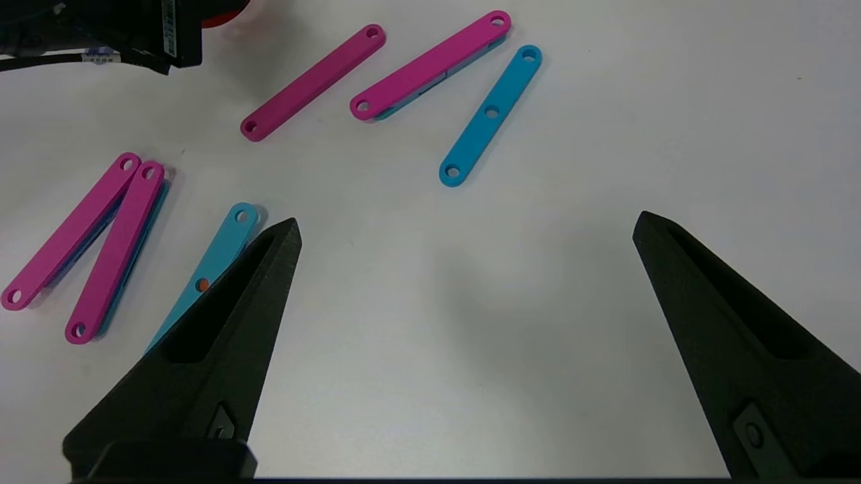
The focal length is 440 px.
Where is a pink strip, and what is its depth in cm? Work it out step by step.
Position in the image: (363, 44)
Opposite edges: (245, 135), (382, 29)
Span in the image = √((382 − 245)² + (135 − 29)²) = 173 px
Real span ≈ 12.8 cm
Distance = focal length × real span / span in the image = 440 × 12.8 / 173 = 32.6 cm
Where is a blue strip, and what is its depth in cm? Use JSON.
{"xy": [521, 69], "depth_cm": 29.9}
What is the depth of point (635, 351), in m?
0.247
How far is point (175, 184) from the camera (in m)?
0.312
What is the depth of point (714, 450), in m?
0.229
